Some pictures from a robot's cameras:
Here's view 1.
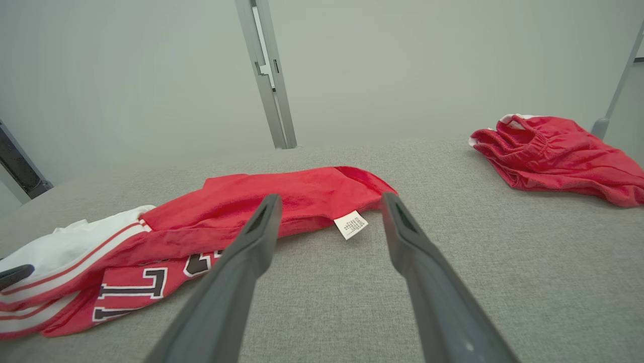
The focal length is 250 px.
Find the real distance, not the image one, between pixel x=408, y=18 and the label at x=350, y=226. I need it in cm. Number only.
61.4
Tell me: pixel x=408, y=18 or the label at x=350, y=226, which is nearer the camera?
label at x=350, y=226
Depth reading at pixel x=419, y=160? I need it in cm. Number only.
37.2
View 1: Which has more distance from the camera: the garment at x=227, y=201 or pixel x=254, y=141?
pixel x=254, y=141
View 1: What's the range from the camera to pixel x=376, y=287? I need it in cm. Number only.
20.8
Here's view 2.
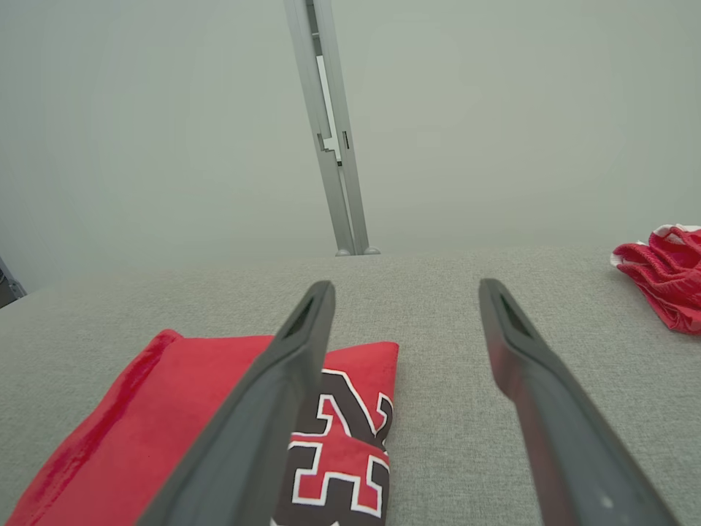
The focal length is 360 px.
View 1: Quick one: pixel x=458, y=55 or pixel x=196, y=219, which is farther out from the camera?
pixel x=458, y=55
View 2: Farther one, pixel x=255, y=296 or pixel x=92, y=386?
pixel x=255, y=296
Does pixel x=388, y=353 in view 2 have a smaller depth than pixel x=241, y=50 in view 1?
Yes
